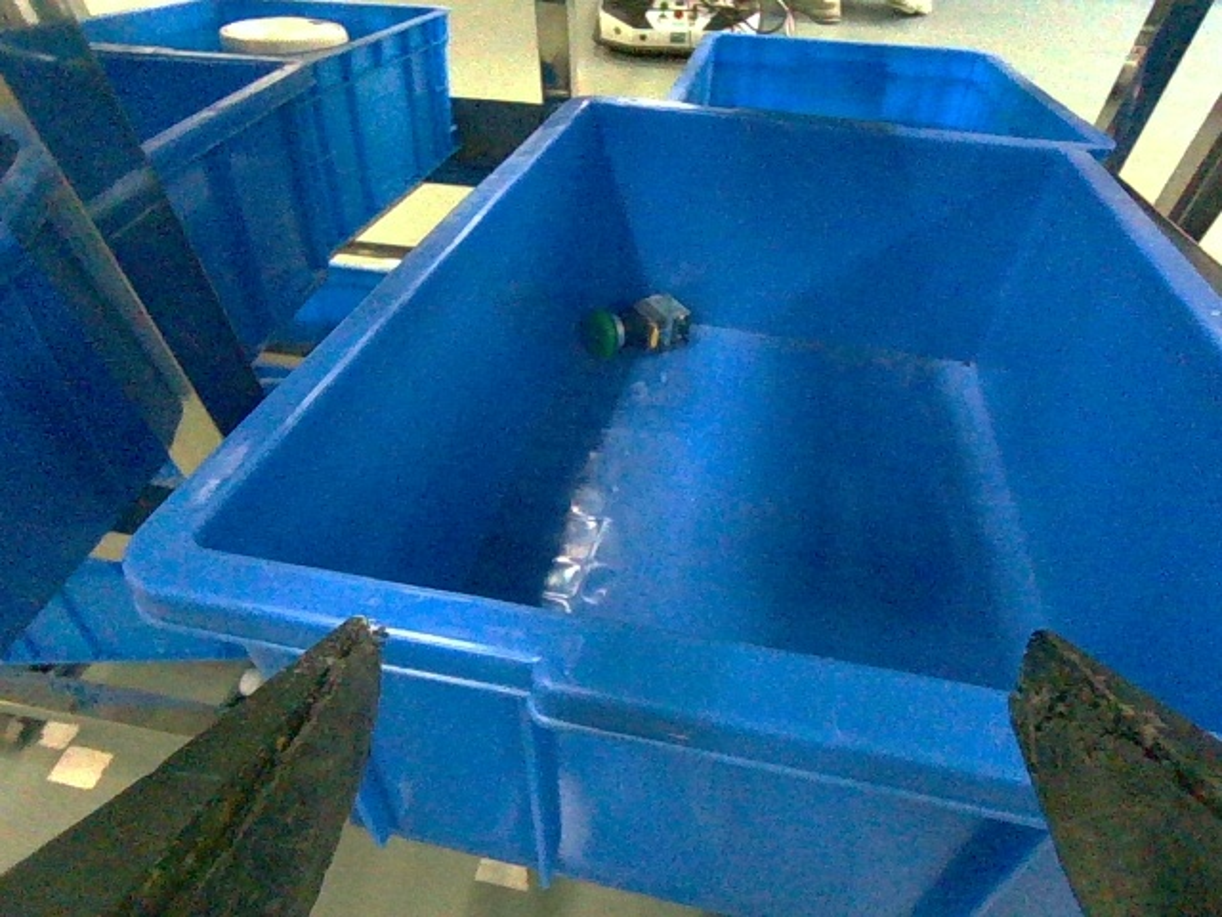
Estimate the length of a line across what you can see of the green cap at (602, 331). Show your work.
Physical span: about 3.7 cm
Edge pixels: (602, 310), (602, 358)
Span in pixels = 358 - 310 = 48 px
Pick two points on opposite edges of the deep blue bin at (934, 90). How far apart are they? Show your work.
Physical span: about 35.7 cm
Edge pixels: (691, 57), (1068, 109)
Span in pixels = sqrt((1068 - 691)^2 + (109 - 57)^2) = 381 px
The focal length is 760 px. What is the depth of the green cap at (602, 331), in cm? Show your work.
Depth = focal length * physical span / span in pixels = 760 * 3.7 / 48 = 58.6 cm
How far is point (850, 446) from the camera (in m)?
0.534
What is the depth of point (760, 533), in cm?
46.7
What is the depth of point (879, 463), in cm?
52.1
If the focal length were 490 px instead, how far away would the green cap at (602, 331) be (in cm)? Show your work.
Depth = focal length * physical span / span in pixels = 490 * 3.7 / 48 = 37.8 cm
